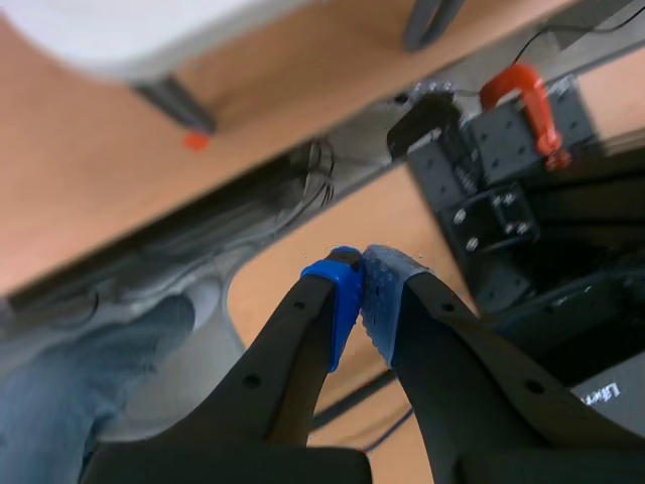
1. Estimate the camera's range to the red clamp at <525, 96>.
about 39.6 centimeters
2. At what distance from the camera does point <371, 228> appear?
about 41.5 centimeters
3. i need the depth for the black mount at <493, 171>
about 40.6 centimeters
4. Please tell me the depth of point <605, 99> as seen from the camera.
about 41.3 centimeters
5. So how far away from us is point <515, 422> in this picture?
about 6.2 centimeters
